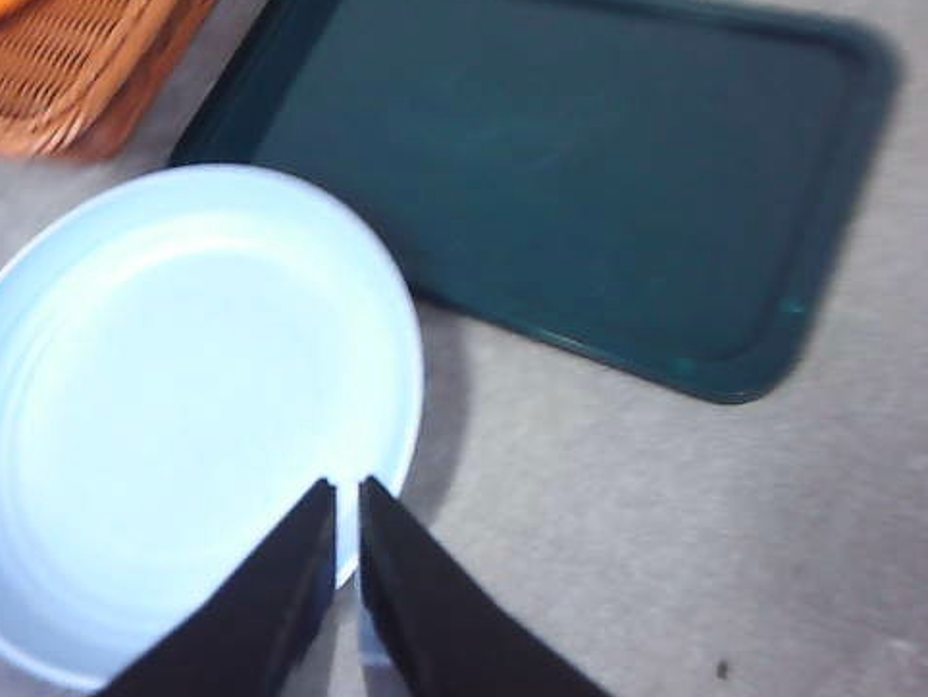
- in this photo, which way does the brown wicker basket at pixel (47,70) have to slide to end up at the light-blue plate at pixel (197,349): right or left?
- Right.
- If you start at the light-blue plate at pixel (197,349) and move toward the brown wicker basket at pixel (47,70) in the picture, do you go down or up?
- Up.
